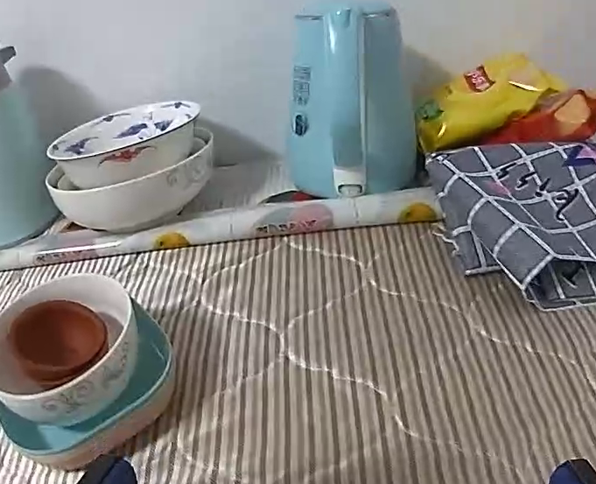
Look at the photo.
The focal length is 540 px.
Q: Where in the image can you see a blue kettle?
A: (351, 103)
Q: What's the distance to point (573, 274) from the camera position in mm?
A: 427 mm
